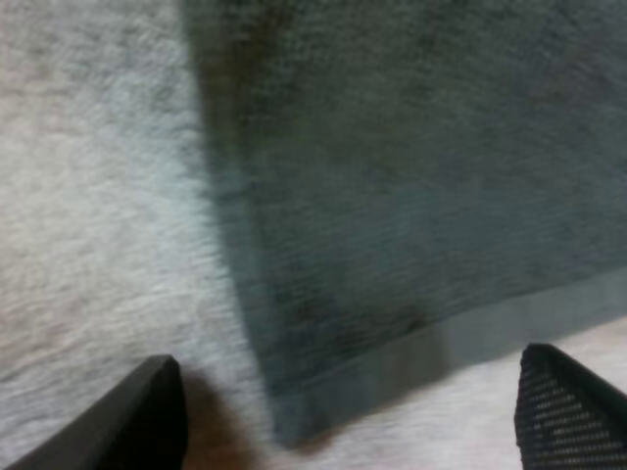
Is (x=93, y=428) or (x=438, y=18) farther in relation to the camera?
(x=438, y=18)

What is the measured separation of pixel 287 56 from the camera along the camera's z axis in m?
0.12

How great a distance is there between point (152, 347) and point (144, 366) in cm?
2.4

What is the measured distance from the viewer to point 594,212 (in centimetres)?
15.6

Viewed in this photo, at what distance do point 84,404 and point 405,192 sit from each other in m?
0.08

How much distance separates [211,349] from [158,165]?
0.122 ft

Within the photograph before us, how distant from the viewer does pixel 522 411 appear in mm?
101

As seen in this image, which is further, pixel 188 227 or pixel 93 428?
pixel 188 227

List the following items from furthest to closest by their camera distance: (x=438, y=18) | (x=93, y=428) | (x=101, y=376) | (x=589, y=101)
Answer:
(x=589, y=101) > (x=438, y=18) > (x=101, y=376) > (x=93, y=428)

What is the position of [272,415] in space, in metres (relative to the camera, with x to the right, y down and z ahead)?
(-0.011, 0.035, 0.123)

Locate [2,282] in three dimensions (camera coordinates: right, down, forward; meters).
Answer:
(-0.056, 0.006, 0.104)

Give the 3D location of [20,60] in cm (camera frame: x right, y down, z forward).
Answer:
(-5.4, -3.3, 10.5)

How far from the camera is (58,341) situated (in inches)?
4.22

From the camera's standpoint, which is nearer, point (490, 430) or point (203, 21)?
point (203, 21)

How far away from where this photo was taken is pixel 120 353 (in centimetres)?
11.1

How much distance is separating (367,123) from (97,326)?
6.8 cm

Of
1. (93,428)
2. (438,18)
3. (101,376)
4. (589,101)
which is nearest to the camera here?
(93,428)

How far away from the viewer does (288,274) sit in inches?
4.87

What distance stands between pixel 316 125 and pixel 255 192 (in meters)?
0.02

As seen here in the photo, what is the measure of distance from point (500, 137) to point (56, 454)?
115 mm

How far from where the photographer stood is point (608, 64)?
158 millimetres

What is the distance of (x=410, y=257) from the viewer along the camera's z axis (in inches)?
5.31

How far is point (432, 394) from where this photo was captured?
138 mm
